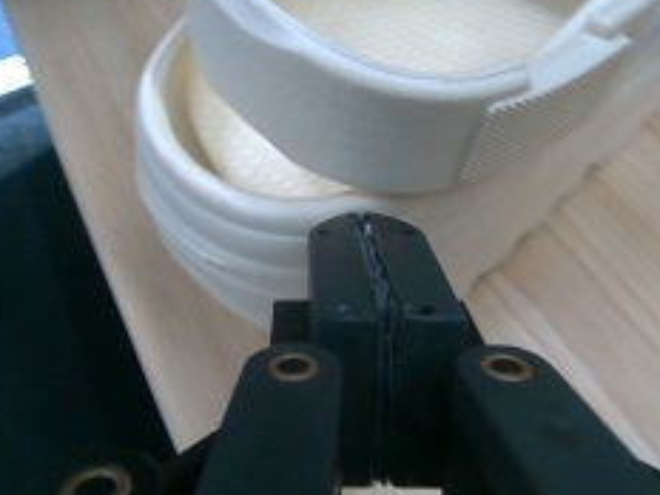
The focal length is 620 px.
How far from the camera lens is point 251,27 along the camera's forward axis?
9.6cm

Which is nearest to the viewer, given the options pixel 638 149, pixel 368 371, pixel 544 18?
pixel 368 371

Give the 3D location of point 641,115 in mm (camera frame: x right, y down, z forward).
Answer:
(90, -38, 180)

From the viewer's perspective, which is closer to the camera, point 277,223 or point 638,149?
point 277,223

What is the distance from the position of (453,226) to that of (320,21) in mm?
98

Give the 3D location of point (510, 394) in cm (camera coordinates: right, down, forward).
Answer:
(1.9, 1.6, 6.7)

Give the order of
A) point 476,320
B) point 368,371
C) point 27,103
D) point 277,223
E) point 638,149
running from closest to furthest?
point 368,371 < point 277,223 < point 476,320 < point 638,149 < point 27,103

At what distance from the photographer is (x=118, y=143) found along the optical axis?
189 millimetres

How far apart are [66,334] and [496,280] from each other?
15.8 centimetres

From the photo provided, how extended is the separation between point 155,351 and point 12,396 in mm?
97

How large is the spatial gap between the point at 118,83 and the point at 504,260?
0.136 m

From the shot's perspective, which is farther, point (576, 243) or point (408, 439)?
point (576, 243)

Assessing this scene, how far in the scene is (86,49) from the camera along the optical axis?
212 mm

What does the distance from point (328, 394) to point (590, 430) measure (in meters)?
0.026

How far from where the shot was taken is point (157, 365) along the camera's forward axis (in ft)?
0.495

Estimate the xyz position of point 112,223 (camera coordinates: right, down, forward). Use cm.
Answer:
(-6.2, -0.7, 17.3)

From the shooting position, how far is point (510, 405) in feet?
0.215

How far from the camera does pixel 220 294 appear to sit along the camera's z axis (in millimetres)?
156

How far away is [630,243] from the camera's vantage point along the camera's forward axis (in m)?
0.163

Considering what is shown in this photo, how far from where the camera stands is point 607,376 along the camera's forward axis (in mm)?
145

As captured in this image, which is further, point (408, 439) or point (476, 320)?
point (476, 320)

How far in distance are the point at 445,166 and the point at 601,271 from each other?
2.60 inches

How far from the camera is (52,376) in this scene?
220mm
